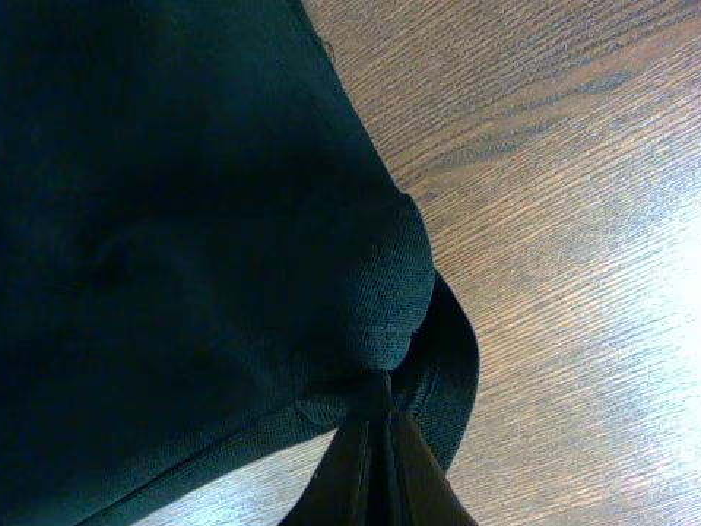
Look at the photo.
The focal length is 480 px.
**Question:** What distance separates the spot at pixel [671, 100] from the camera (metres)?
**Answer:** Its depth is about 0.195 m.

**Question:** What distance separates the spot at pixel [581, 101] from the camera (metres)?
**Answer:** Its depth is about 0.204 m.

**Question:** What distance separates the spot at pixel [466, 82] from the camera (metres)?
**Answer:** Its depth is about 0.215 m.

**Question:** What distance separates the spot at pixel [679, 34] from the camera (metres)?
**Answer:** Its depth is about 0.189 m.

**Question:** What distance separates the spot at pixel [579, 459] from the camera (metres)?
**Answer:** Its depth is about 0.241 m.

